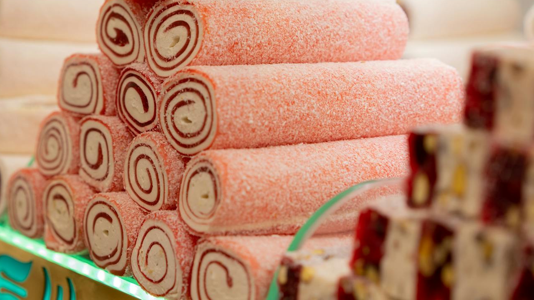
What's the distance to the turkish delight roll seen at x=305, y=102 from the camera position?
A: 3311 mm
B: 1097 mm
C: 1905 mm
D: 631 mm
D
